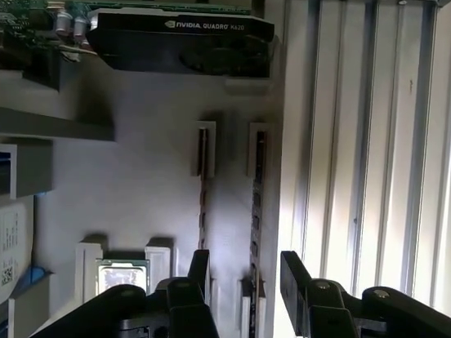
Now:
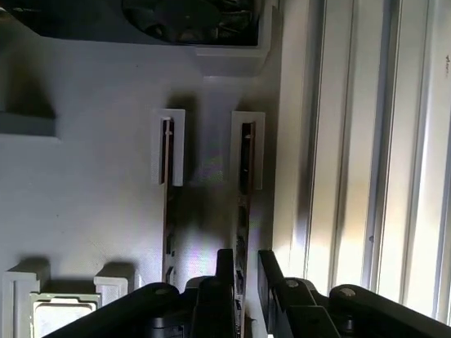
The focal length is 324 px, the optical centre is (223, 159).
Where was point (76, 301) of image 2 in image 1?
[130, 265]
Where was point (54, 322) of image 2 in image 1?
[114, 281]
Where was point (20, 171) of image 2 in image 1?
[87, 167]
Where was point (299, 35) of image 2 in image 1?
[299, 64]
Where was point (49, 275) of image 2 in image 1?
[107, 246]
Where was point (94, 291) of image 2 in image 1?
[144, 258]
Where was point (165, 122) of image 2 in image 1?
[202, 130]
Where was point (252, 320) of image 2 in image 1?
[264, 281]
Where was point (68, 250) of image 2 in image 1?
[123, 227]
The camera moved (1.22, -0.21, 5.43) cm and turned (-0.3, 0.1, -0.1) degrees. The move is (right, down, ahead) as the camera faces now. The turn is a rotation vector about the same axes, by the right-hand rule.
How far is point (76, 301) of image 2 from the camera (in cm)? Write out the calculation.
Match in image 1: (130, 265)
Lens distortion: small
Corrected for the turn = (130, 265) rotated by (0.3, -0.1, 0.1) degrees = (129, 263)
Disparity in x = 129 - 76 = 53 px
Pixels from centre = 129 - 223 = -94 px
Depth = (focal length · move right - pixels from centre · move ahead) / disparity = (324 · 1.22 - (-94) · 5.43) / 53 = (395.28 - (-510.42)) / 53 = 905.7 / 53 = 17.1 cm
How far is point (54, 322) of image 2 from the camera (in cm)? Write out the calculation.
Match in image 1: (114, 281)
Lens distortion: small
Corrected for the turn = (114, 281) rotated by (0.3, -0.1, 0.1) degrees = (113, 279)
Disparity in x = 113 - 54 = 59 px
Pixels from centre = 113 - 223 = -110 px
Depth = (focal length · move right - pixels from centre · move ahead) / disparity = (324 · 1.22 - (-110) · 5.43) / 59 = (395.28 - (-597.3)) / 59 = 992.58 / 59 = 16.8 cm
